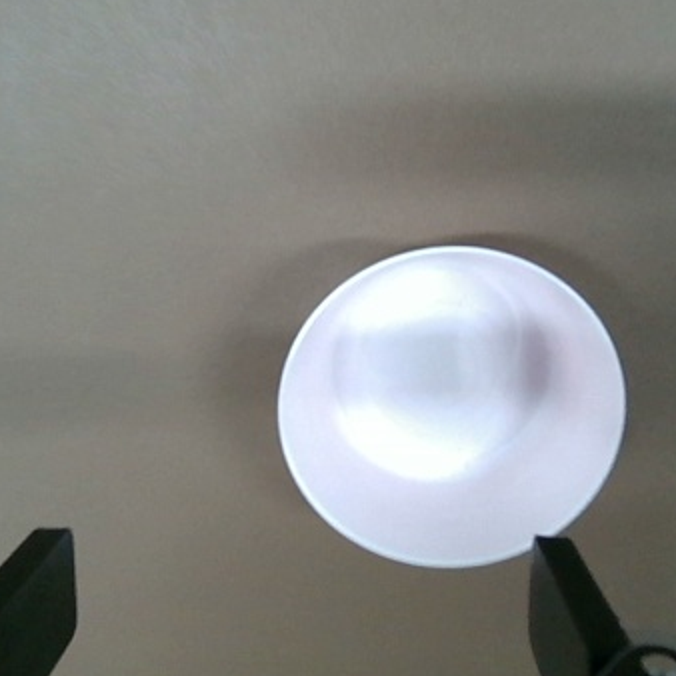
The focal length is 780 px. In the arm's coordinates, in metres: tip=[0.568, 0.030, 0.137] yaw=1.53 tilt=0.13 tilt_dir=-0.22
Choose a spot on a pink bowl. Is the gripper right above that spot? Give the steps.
Pink bowl: pixel (453, 405)
Going straight down, the gripper lands at: (333, 369)
Gap right in the image ≈ 0.047 m
Gap up in the image ≈ -0.016 m
Image right, in the arm's axes = (cos(yaw), sin(yaw)) = (cos(1.53), sin(1.53)) = (0.041, 0.999)
Image up, in the arm's axes = (-sin(yaw), cos(yaw)) = (-0.999, 0.041)
Move = gap right × image right + gap up × image up = 0.047 × (0.041, 0.999) + (-0.016) × (-0.999, 0.041) = (0.018, 0.046) m
New position = tip + move = (0.568, 0.030) + (0.018, 0.046) = (0.586, 0.076) m
Distance to move = √(0.018² + 0.046²) = 0.049 m
Lined up (within 0.02 m)? 0.049 ≥ 0.02, so no
